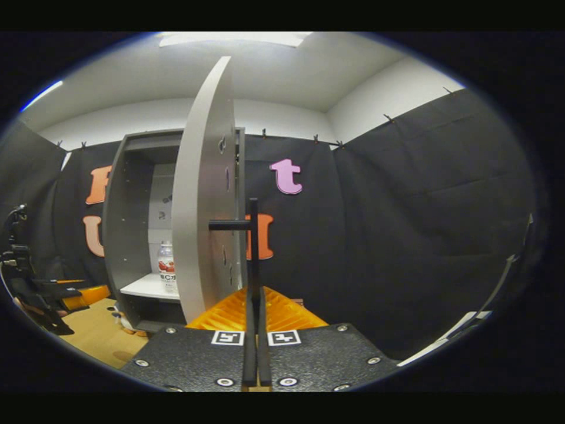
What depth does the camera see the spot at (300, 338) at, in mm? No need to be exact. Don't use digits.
fifty-nine millimetres
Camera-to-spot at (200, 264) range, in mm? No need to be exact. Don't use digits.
eighty-nine millimetres
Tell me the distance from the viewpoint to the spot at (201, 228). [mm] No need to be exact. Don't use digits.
ninety-seven millimetres
